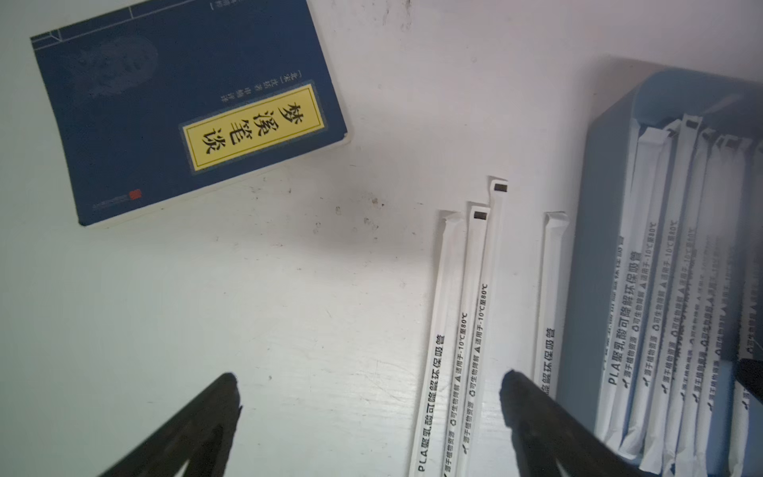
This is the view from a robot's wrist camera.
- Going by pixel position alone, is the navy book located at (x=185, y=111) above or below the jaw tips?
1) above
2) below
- 1
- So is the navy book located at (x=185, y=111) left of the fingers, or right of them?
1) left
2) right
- 1
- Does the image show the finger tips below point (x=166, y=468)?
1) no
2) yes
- 1
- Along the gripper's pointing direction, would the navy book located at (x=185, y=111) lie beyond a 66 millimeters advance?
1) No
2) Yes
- 2
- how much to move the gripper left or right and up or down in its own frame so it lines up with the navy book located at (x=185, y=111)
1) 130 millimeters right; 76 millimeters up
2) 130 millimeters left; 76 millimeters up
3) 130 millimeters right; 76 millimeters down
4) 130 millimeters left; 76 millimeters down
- 2
